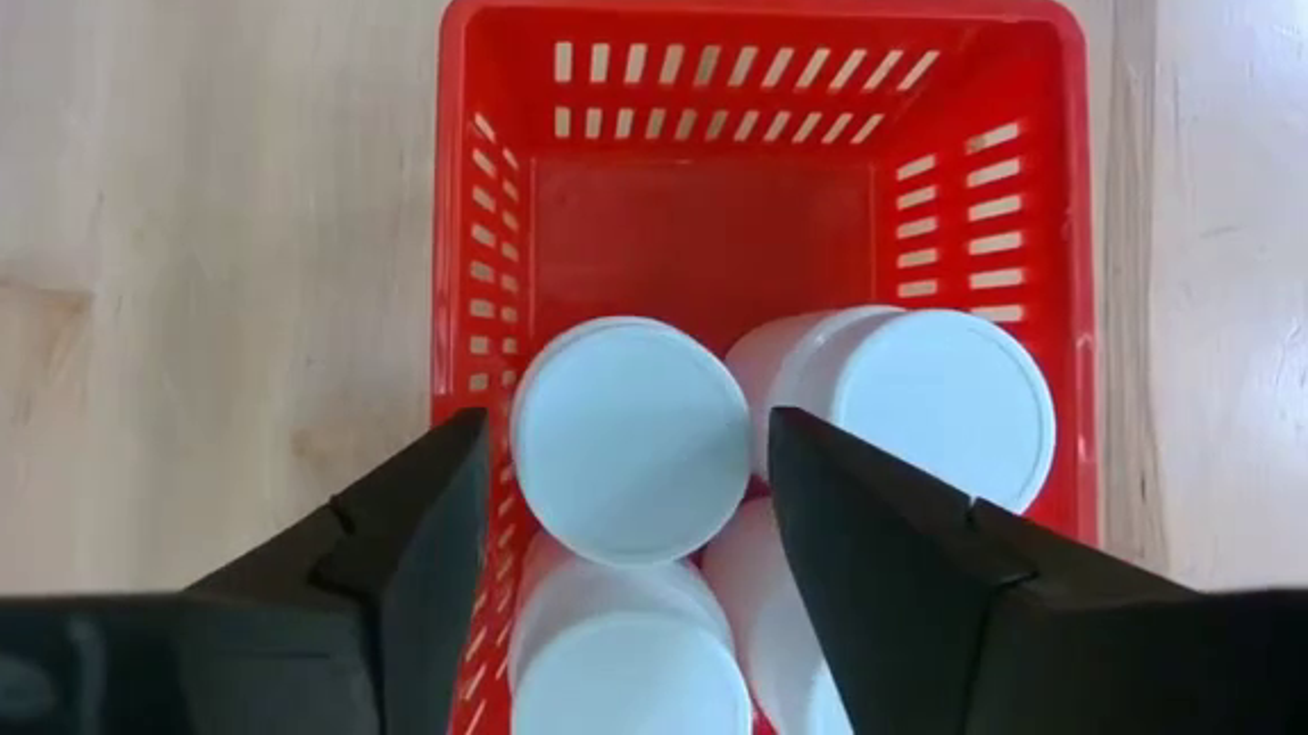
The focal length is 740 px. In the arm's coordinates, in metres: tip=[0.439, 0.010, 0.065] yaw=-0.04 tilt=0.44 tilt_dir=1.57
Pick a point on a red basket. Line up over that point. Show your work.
Red basket: pixel (763, 53)
Where the gripper would land: (648, 447)
Gap right in the picture ≈ 0.023 m
Gap up in the picture ≈ 0.071 m
Picture right, in the arm's axes = (cos(yaw), sin(yaw)) = (cos(-0.04), sin(-0.04)) = (0.999, -0.040)
Picture up, in the arm's axes = (-sin(yaw), cos(yaw)) = (0.040, 0.999)
Move = gap right × picture right + gap up × picture up = 0.023 × (0.999, -0.040) + 0.071 × (0.040, 0.999) = (0.026, 0.070) m
New position = tip + move = (0.439, 0.010) + (0.026, 0.070) = (0.465, 0.080) m
Length of the move = √(0.026² + 0.070²) = 0.075 m
Lined up already (within 0.02 m)? 0.075 ≥ 0.02, so no
